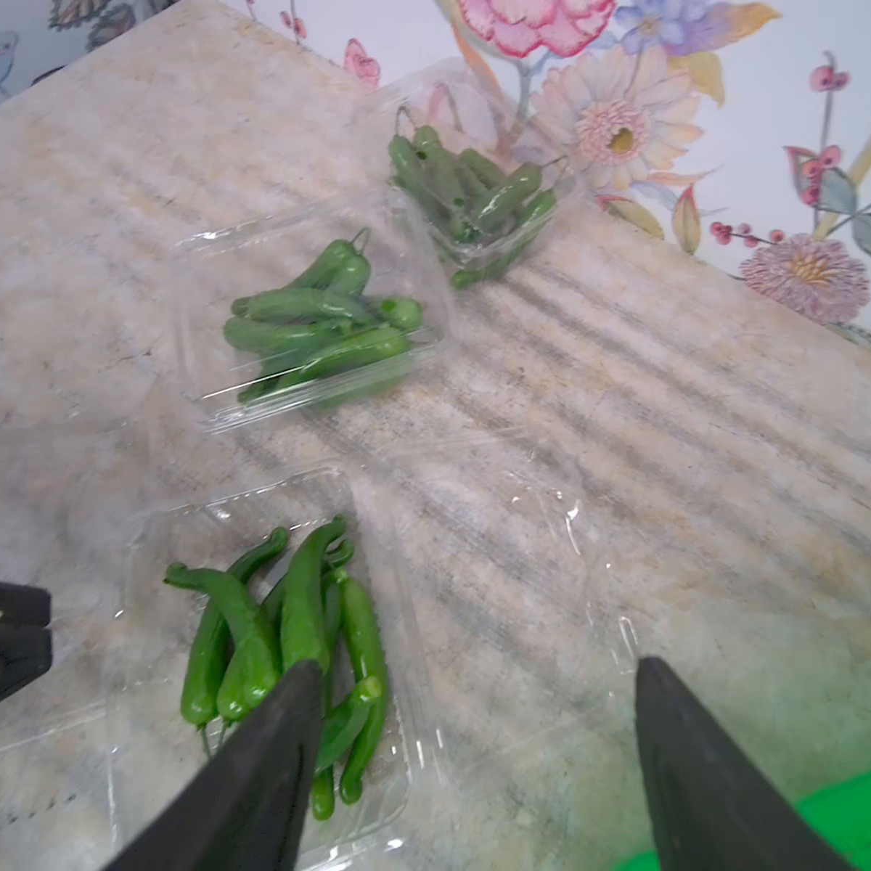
If you stuck a marker halfway between the peppers seen at (x=280, y=647) and the flipped-out lid seen at (x=512, y=542), which side of the marker would the peppers seen at (x=280, y=647) be on, right or left?
left

Coming at the flipped-out lid seen at (x=512, y=542) from the same side as the peppers seen at (x=280, y=647): is that the right or left in the camera image?
left

